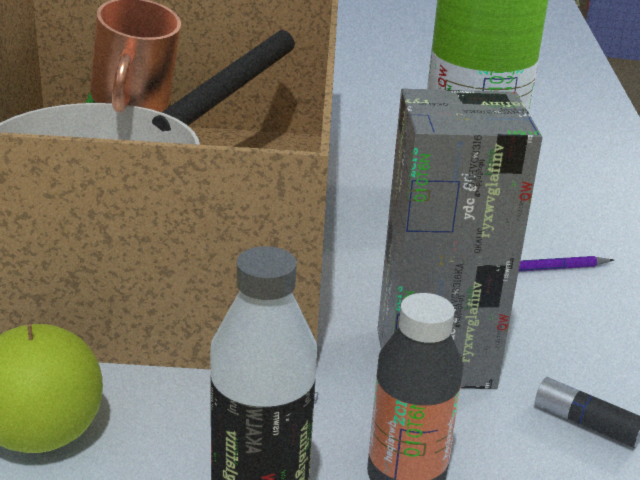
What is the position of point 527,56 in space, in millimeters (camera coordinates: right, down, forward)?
(165, -146, 809)

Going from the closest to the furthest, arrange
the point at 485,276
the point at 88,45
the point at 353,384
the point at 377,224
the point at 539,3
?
the point at 485,276
the point at 353,384
the point at 539,3
the point at 377,224
the point at 88,45

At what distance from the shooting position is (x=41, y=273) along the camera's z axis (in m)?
0.674

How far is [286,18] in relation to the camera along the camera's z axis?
98.7cm

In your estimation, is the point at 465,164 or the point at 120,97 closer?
the point at 465,164

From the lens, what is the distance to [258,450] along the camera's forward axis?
1.755 feet

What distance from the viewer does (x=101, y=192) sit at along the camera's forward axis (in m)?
0.641

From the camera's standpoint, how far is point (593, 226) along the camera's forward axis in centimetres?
91.7

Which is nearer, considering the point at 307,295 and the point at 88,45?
the point at 307,295

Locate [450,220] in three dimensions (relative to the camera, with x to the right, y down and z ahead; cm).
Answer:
(8.1, -1.2, 63.5)

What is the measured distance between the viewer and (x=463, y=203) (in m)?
0.630

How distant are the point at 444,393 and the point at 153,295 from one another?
0.216 meters

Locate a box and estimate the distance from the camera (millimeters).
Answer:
(460,216), 634 millimeters

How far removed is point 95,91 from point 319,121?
0.258 m

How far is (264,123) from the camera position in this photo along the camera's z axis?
3.425 feet

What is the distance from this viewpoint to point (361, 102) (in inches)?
44.69

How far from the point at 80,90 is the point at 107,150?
0.432m

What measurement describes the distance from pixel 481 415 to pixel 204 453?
7.36 inches

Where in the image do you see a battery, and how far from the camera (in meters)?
[589, 411], 0.665 meters
